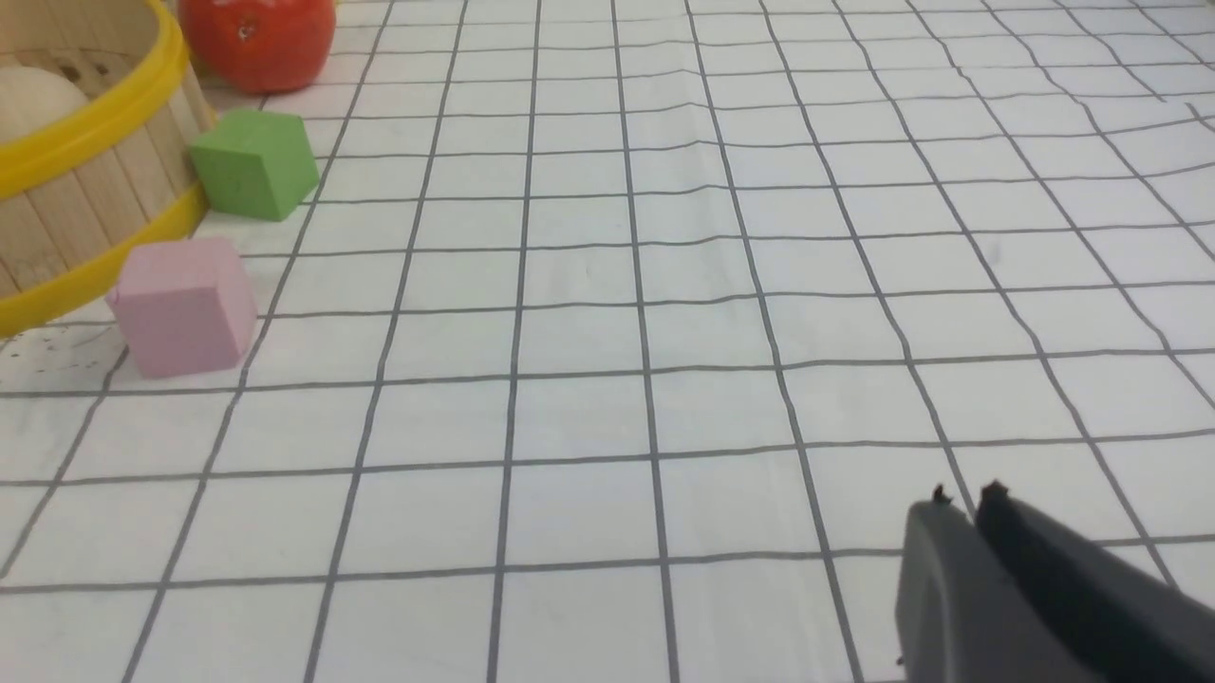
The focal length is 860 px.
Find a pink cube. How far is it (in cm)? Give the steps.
Pixel: (178, 300)
Edges: (172, 242), (190, 373)
Size in pixels = √((190 − 172)² + (373 − 242)²) = 132 px
True size ≈ 4.7 cm
Depth = focal length × true size / size in pixels = 860 × 4.7 / 132 = 30.6 cm
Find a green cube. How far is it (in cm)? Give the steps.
Pixel: (254, 164)
Edges: (237, 110), (272, 220)
Size in pixels = √((272 − 237)² + (220 − 110)²) = 115 px
True size ≈ 5.3 cm
Depth = focal length × true size / size in pixels = 860 × 5.3 / 115 = 39.6 cm
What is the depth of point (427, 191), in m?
0.40
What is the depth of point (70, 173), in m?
0.32
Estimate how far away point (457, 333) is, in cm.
33.0
